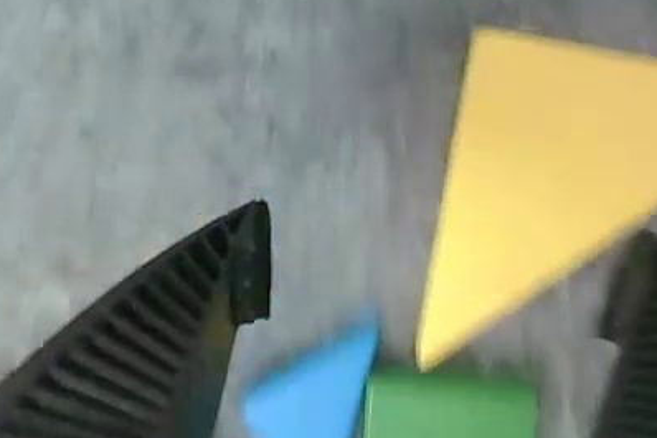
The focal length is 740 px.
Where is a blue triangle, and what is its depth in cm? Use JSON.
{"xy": [316, 414], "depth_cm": 16.1}
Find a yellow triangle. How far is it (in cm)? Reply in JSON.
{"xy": [571, 167], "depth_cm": 16.1}
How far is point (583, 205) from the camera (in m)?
0.16
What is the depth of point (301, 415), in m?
0.16
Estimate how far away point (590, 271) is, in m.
0.17
